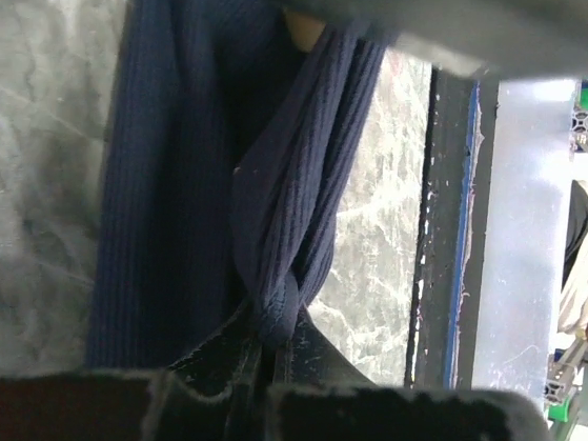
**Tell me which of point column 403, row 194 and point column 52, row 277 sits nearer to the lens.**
point column 52, row 277

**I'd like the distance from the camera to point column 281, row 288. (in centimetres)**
11.0

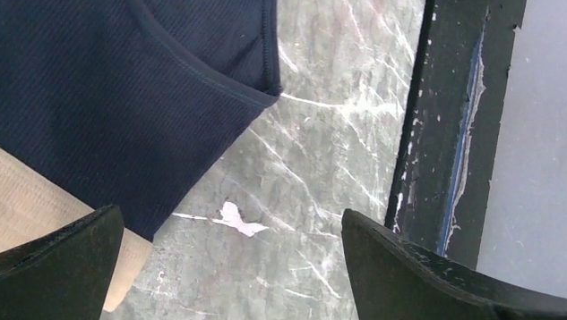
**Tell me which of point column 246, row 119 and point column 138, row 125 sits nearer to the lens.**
point column 138, row 125

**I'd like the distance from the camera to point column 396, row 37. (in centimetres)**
28.8

